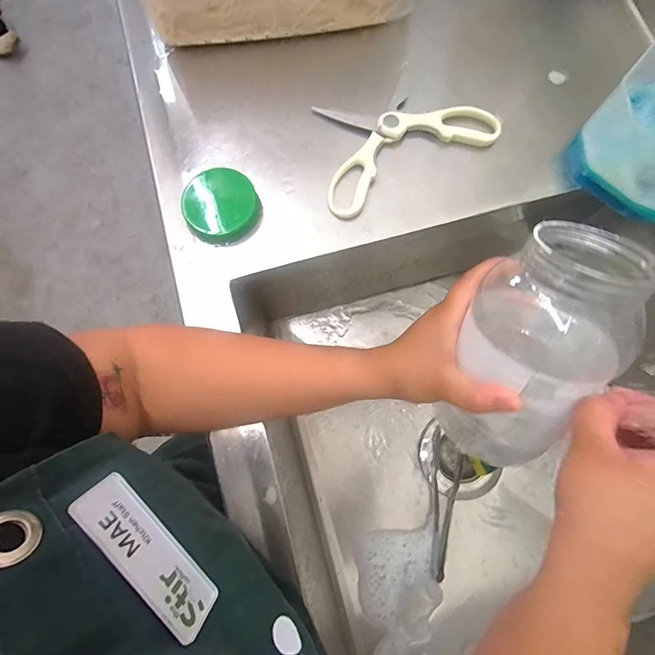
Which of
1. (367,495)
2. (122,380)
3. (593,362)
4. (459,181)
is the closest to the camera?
(593,362)

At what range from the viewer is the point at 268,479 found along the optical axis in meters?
0.32

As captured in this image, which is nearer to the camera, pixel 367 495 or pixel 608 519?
pixel 608 519

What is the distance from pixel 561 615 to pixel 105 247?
151.2cm

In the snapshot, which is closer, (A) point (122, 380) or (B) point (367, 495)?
(A) point (122, 380)

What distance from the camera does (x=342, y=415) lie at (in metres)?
0.53

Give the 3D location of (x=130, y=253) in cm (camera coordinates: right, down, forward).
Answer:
(-71.3, -26.9, 134.1)

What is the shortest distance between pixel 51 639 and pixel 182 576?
51 millimetres

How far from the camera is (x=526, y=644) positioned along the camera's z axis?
0.646 ft

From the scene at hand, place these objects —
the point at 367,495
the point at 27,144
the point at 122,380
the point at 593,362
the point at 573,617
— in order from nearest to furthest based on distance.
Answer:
the point at 573,617 → the point at 593,362 → the point at 122,380 → the point at 367,495 → the point at 27,144

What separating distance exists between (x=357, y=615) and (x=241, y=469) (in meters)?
0.31

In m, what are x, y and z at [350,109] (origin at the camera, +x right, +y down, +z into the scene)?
(0.025, -0.231, 0.393)

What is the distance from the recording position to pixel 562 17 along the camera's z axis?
447mm

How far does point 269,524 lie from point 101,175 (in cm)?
155.5

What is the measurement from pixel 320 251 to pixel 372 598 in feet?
1.46

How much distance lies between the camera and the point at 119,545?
0.16 meters

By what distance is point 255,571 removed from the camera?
0.643 feet

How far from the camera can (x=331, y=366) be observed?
285 millimetres

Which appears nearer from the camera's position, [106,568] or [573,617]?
[106,568]

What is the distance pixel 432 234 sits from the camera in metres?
0.39

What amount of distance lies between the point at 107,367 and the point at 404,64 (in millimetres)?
412

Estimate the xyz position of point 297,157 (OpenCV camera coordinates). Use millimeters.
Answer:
(-31, -174, 378)

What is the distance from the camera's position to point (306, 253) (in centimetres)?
36.0
